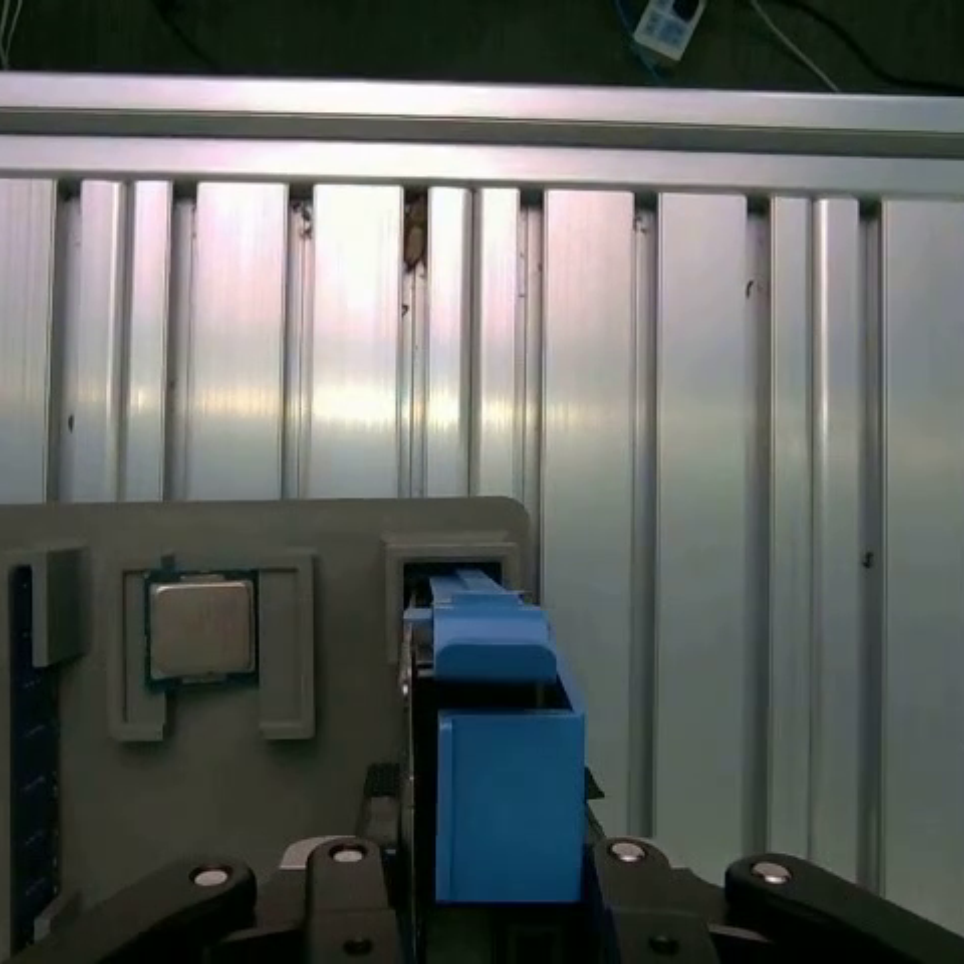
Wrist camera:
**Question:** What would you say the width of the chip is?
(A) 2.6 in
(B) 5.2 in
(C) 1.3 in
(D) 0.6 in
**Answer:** (C) 1.3 in

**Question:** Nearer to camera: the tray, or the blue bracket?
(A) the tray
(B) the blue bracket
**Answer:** (B) the blue bracket

